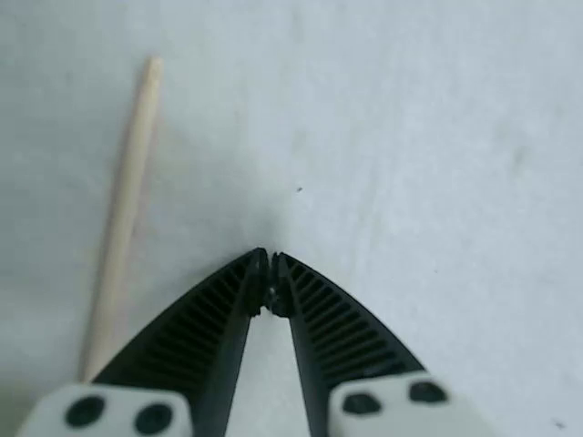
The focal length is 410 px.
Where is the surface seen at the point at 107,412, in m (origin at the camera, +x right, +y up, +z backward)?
(-0.033, -0.033, -0.069)

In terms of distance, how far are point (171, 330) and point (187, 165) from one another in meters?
0.06

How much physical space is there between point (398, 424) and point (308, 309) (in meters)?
0.04

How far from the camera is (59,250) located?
12.7 cm

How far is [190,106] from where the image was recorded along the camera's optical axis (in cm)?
12.8

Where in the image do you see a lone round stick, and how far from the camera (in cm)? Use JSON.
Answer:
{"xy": [123, 209], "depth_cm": 12.7}

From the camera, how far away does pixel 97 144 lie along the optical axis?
0.12 m

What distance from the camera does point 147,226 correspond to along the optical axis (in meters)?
0.13

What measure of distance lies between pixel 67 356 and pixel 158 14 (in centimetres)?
11.0

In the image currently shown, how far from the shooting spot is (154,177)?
13.0cm

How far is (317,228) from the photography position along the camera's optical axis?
0.15m

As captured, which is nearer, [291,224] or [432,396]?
[432,396]

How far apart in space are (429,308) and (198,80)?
127 millimetres

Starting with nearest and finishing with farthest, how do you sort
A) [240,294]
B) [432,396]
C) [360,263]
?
1. [432,396]
2. [240,294]
3. [360,263]

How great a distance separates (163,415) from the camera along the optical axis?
7.1cm

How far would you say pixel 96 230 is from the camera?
0.423 ft

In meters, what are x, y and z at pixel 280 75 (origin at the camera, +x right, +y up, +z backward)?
(-0.007, 0.046, -0.133)

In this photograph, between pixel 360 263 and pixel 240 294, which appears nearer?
pixel 240 294
